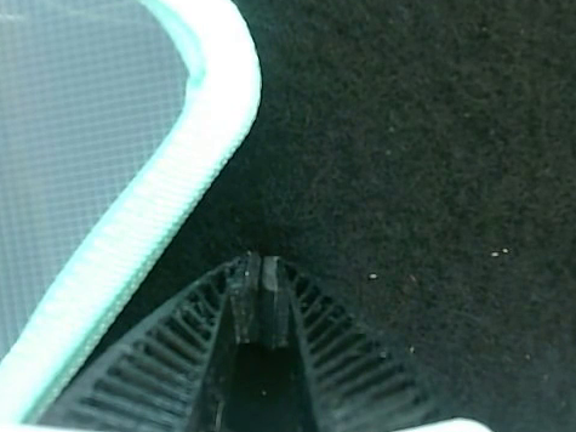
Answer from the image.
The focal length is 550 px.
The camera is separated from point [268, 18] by 0.134 metres.
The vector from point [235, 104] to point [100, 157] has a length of 0.035 metres.
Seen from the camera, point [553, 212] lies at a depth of 0.137 metres.
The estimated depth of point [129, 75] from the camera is 0.125 metres.
